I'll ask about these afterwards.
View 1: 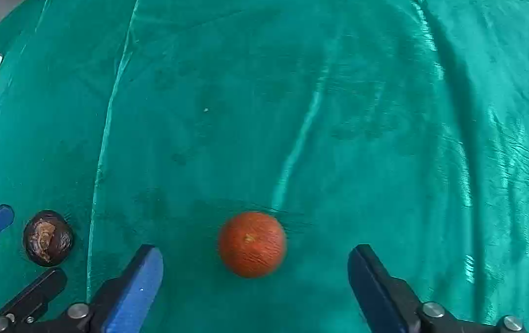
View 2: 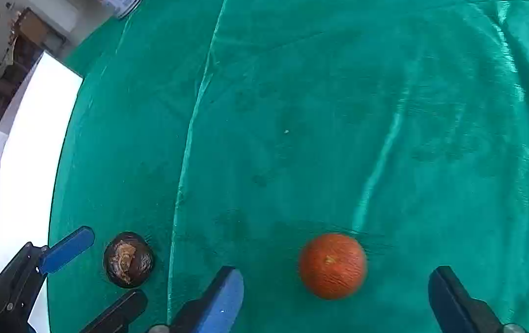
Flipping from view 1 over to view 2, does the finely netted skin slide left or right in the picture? Right
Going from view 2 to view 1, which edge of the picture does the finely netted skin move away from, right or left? Right
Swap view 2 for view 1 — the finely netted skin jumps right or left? Left
